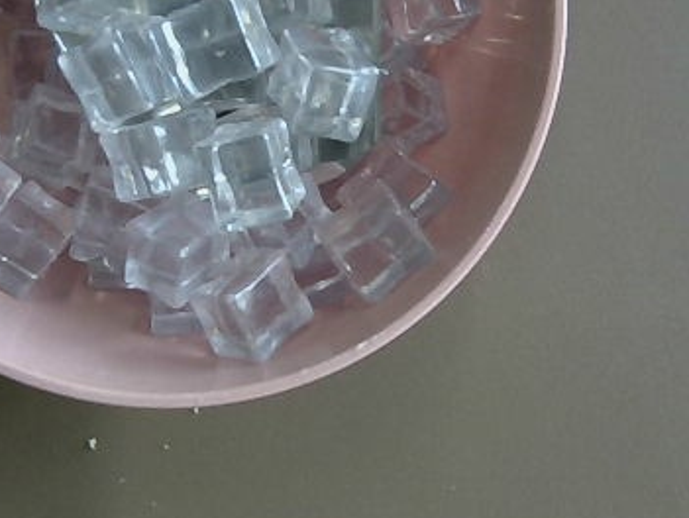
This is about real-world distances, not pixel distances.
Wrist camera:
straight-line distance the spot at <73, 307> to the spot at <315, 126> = 3.7 inches
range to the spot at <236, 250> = 9.6 inches
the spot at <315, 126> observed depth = 9.3 inches
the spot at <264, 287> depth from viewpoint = 9.6 inches
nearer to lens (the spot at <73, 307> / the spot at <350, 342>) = the spot at <350, 342>
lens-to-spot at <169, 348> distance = 10.1 inches
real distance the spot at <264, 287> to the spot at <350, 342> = 1.1 inches
